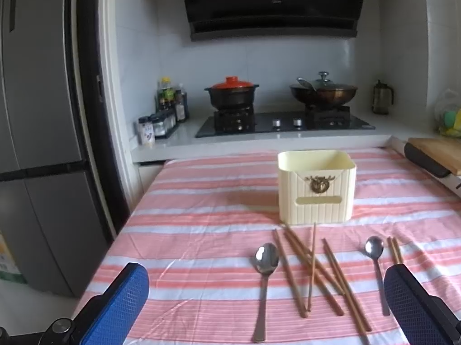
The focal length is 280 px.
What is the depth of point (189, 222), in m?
0.602
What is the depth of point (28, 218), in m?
0.999
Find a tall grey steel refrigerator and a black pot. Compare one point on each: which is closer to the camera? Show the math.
Tall grey steel refrigerator: at (27, 137), depth ≈ 84.3 cm
Black pot: at (223, 98), depth ≈ 115.2 cm
Compare the depths: 84.3 < 115.2
Closer to the camera: tall grey steel refrigerator
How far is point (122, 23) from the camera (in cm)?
83.0
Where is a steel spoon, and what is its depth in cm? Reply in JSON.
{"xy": [266, 259], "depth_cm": 46.6}
